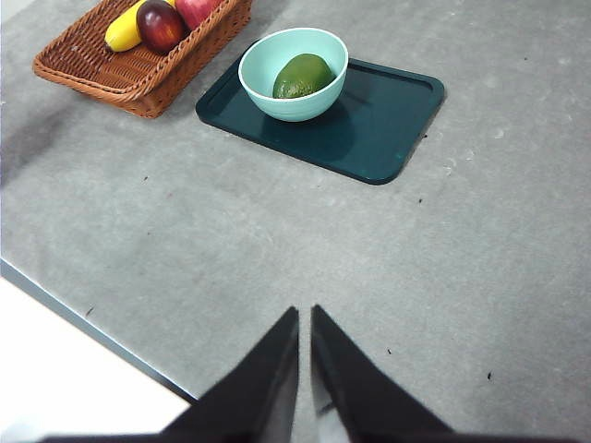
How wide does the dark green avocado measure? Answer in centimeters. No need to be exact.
7 centimetres

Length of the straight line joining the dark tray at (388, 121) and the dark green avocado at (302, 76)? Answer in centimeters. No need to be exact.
11 centimetres

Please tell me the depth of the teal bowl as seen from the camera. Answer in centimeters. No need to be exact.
43 centimetres

